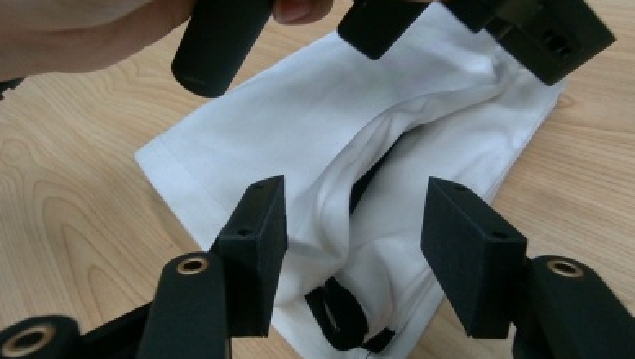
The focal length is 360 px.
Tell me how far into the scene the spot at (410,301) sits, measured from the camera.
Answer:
5.3 inches
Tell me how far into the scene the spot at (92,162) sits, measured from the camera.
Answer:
10.3 inches
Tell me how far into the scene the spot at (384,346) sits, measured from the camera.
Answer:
5.1 inches
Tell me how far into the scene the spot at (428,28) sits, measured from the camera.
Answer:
8.7 inches
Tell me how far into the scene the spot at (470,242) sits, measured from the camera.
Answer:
2.9 inches
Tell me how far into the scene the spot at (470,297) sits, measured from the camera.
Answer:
2.9 inches
